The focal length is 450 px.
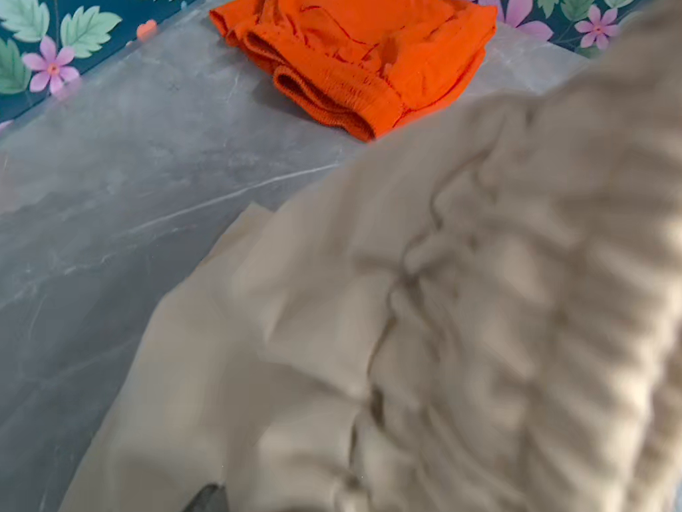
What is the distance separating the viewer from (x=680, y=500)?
12.52 inches

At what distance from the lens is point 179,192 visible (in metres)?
0.454

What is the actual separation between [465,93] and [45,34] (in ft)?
1.575

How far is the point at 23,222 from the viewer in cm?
43.1

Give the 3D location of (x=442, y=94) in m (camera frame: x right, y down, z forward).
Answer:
(0.121, -0.178, 0.517)

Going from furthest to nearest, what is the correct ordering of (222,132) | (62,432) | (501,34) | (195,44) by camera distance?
(501,34), (195,44), (222,132), (62,432)

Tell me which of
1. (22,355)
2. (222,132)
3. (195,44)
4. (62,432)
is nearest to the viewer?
(62,432)

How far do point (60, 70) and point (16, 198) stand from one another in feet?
0.588

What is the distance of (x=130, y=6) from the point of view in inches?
22.76

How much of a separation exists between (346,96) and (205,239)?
0.209 meters

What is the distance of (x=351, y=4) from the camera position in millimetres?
589

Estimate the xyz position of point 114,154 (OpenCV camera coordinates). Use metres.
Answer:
(-0.230, -0.098, 0.476)

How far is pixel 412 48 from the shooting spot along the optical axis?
0.500m

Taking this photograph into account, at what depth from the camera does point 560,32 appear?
66.2 centimetres

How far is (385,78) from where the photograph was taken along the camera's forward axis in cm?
48.8

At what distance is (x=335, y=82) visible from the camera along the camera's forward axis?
19.72 inches

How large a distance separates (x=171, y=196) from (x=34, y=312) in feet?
0.475

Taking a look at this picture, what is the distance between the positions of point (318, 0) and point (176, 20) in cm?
19.7

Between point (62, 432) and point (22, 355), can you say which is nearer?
point (62, 432)

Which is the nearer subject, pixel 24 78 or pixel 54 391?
pixel 54 391

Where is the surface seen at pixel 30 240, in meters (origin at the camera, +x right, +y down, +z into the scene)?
(-0.275, -0.013, 0.421)

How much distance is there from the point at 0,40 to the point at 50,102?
0.227 feet

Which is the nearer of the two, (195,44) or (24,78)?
(24,78)
